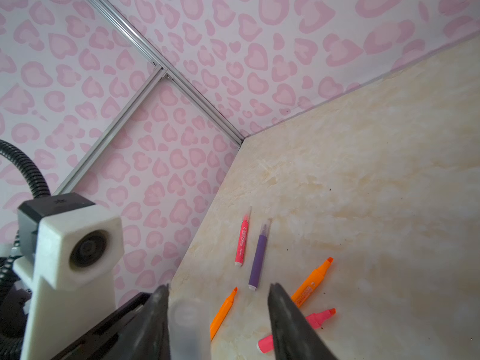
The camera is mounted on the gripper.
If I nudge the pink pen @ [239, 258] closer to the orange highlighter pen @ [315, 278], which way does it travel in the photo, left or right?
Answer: right
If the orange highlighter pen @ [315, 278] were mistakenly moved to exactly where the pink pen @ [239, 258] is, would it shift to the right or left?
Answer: left
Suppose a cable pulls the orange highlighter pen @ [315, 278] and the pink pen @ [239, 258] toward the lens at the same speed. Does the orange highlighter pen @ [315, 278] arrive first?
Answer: yes
